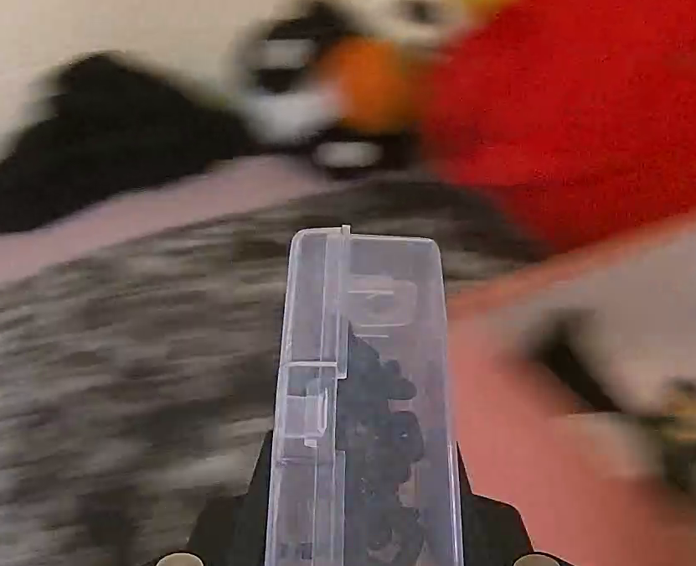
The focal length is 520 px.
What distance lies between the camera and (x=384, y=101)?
60.6cm

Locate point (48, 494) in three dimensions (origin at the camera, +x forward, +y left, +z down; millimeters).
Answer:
(274, 184, 130)

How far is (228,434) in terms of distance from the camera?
31.8cm

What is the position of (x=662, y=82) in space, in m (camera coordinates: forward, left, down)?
(0.448, -0.317, -0.203)

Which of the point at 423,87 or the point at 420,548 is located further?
the point at 423,87

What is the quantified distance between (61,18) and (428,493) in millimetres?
664

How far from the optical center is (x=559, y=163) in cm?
49.8

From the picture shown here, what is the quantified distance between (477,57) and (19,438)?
0.57m

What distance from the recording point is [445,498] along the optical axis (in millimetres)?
80

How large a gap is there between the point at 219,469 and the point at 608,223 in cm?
42.3

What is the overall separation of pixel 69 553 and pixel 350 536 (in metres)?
0.26

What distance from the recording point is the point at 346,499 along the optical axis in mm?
80

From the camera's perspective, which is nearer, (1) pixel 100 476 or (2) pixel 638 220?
(1) pixel 100 476

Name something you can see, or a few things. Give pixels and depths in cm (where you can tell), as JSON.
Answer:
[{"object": "clear plastic case", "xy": [362, 455]}, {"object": "red plush toy", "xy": [634, 76], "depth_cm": 45.5}, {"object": "black cloth", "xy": [99, 144]}, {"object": "pink-rimmed box", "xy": [534, 387]}]

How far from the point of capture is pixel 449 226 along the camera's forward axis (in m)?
0.51

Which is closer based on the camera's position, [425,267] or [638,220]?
[425,267]

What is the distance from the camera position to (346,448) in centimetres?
8.6

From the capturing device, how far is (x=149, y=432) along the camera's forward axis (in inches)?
12.49
